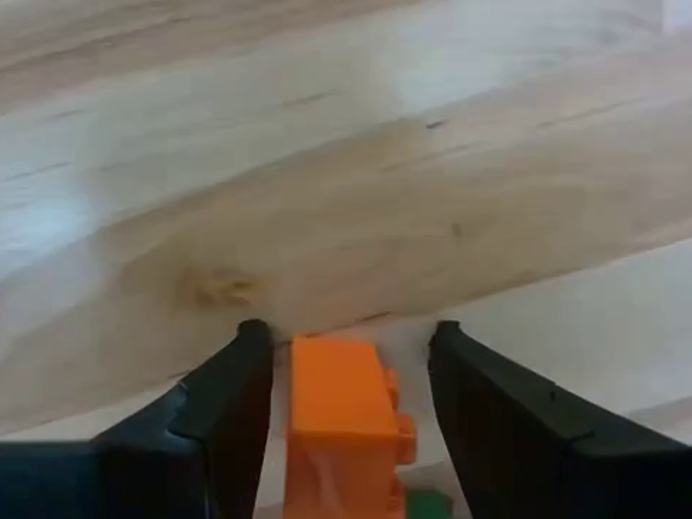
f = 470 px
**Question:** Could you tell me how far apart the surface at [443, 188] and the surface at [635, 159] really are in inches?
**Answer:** 1.5 in

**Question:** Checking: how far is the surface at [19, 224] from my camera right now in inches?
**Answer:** 3.6 in

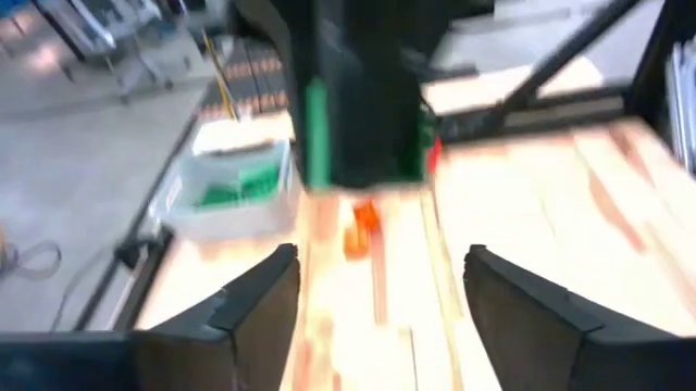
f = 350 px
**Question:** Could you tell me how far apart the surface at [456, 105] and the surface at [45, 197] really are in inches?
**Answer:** 108.8 in

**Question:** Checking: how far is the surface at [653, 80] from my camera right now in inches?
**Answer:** 18.7 in

